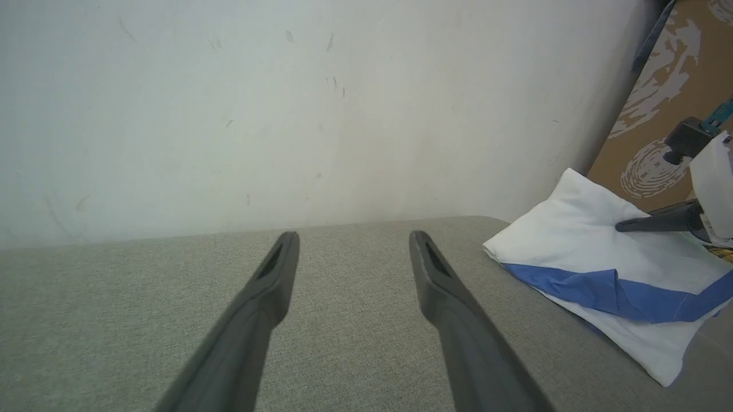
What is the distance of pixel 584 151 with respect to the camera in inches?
36.01

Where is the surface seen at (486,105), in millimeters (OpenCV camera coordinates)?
(272, -207, 626)

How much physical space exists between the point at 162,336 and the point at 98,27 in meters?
0.34

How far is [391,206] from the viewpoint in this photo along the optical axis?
2.077 ft

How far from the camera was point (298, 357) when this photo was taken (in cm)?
20.7

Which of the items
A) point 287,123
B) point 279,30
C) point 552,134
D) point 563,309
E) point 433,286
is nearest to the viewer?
point 433,286

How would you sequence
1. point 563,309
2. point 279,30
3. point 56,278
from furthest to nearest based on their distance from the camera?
point 279,30
point 563,309
point 56,278

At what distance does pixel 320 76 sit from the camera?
43.9cm

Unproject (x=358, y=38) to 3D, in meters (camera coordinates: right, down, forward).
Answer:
(-0.009, -0.249, 0.438)

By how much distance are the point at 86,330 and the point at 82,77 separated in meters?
0.29

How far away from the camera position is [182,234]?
1.469 ft

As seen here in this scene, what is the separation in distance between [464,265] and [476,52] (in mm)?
424

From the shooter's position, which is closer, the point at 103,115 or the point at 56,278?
the point at 56,278

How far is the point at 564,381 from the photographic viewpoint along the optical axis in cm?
23.1

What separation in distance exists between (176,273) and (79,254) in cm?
11.2

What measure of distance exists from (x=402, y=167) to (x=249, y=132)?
0.31m

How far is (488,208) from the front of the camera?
80.6 cm

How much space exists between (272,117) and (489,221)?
1.560 feet

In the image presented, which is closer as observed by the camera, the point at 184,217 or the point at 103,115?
the point at 103,115

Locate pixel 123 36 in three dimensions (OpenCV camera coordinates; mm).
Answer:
(-279, -187, 315)

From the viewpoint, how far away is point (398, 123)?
1.780 ft

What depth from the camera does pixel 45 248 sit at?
0.28 m

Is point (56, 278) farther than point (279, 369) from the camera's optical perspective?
Yes
